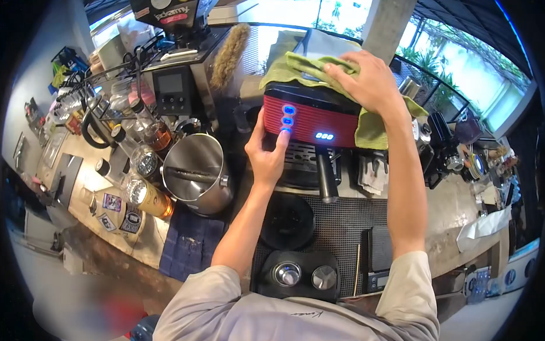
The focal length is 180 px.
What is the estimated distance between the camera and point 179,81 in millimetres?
289

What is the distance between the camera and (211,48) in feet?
0.96

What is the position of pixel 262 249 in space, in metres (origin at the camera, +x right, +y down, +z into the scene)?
(-0.025, 0.200, 0.423)

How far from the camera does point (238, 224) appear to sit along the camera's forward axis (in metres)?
0.35

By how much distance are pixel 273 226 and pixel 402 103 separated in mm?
405

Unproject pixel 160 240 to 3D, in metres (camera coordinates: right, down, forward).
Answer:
(-0.325, 0.202, 0.414)

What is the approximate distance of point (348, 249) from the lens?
43.1 cm

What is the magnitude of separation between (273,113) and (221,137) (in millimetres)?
260

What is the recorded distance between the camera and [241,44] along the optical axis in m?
0.24

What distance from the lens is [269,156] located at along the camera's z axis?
1.057 ft

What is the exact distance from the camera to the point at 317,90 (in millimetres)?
248

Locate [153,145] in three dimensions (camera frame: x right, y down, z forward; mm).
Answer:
(-288, -60, 362)

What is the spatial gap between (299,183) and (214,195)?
0.804 ft

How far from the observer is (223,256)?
0.34 meters

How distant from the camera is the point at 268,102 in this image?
0.884ft
